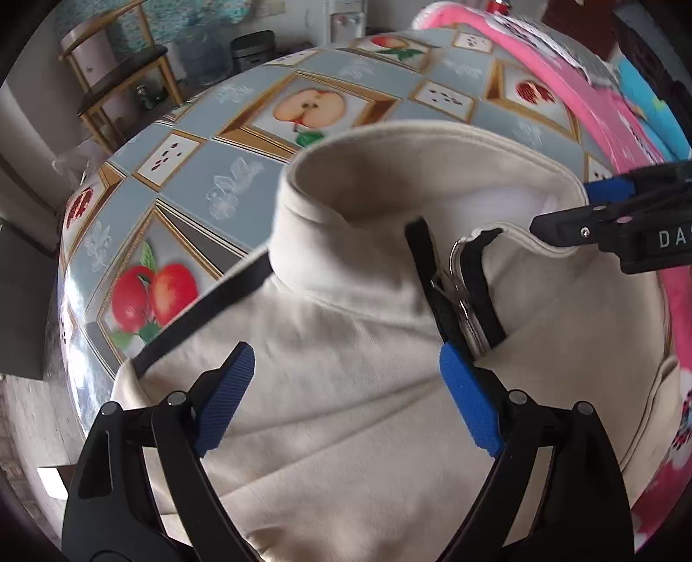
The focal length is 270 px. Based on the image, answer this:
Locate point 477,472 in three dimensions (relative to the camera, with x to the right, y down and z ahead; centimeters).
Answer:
(7.3, 11.1, 10.5)

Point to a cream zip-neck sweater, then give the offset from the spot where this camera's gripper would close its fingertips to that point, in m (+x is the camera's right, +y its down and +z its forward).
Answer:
(355,372), offset (0.004, 0.017, 0.003)

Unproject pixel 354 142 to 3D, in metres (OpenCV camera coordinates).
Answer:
(0.003, -0.064, 0.118)

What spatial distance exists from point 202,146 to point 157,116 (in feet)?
4.408

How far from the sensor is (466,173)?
0.459ft

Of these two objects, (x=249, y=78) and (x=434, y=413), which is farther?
(x=249, y=78)

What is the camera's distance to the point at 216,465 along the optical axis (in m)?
0.100

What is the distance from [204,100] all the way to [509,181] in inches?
12.47

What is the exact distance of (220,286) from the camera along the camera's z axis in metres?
0.145

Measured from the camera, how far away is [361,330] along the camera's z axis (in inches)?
5.40

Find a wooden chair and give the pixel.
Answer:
[117, 82]

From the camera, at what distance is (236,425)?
11.6cm

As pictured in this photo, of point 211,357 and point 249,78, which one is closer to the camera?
point 211,357

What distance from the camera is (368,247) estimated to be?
0.125 meters

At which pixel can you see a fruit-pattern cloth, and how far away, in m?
(216, 173), 0.186 m

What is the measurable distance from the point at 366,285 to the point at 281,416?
0.082 meters

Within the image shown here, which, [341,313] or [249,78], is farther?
[249,78]

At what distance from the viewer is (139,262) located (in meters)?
0.158

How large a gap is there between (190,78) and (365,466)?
168.0 cm

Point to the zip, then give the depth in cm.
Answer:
(463, 303), 14.1 cm

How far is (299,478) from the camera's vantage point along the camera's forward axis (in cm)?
9.2
